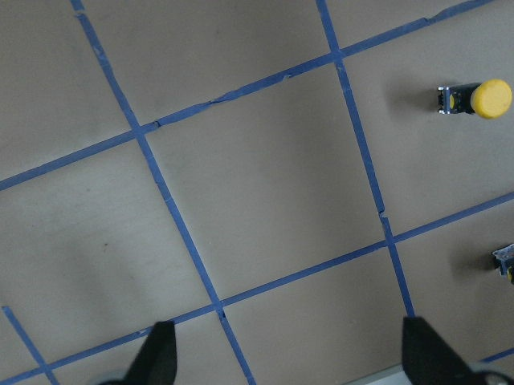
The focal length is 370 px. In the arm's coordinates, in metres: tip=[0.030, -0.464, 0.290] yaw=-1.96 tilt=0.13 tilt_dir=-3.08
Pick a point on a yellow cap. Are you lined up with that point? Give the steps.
Yellow cap: at (491, 99)
Where the gripper would land: (255, 191)
Error right in the image ≈ 0.229 m
Error up in the image ≈ 0.101 m
Image right, in the arm's axes = (cos(yaw), sin(yaw)) = (cos(-1.96), sin(-1.96)) = (-0.379, -0.925)
Image up, in the arm's axes = (-sin(yaw), cos(yaw)) = (0.925, -0.379)
Move = error right × image right + error up × image up = 0.229 × (-0.379, -0.925) + 0.101 × (0.925, -0.379) = (0.007, -0.250) m
New position = tip + move = (0.030, -0.464) + (0.007, -0.250) = (0.037, -0.714) m
Distance to move = √(0.007² + (-0.250)²) = 0.250 m
Lined up (within 0.02 m)? 0.250 ≥ 0.02, so no
